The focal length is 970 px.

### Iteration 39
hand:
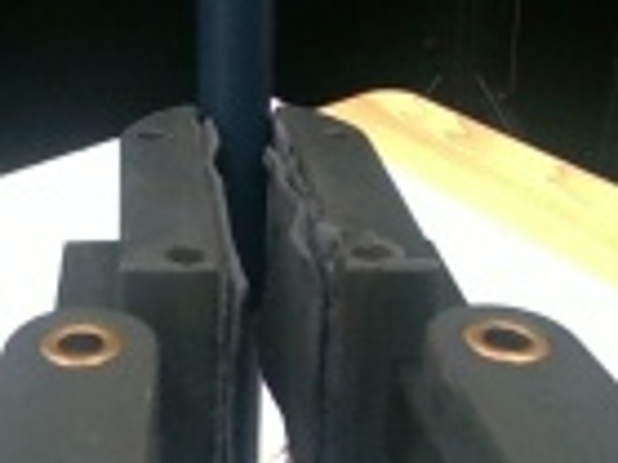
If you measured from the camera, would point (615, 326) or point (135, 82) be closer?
point (615, 326)
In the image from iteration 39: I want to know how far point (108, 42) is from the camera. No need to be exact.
about 4 feet

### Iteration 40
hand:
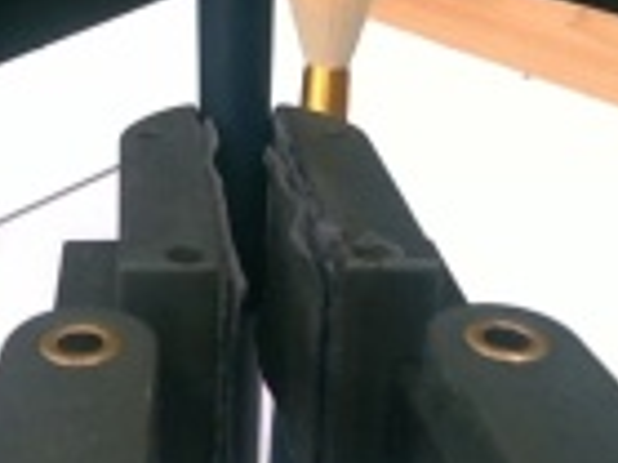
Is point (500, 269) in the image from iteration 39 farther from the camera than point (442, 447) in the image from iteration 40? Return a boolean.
true
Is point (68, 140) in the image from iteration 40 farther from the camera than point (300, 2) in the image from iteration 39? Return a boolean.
false
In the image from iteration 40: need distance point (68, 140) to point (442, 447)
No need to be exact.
about 1 foot
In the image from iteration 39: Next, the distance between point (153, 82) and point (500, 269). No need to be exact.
about 3 feet
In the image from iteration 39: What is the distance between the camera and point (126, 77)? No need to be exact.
about 4 feet
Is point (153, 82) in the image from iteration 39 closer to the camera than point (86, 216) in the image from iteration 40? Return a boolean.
false
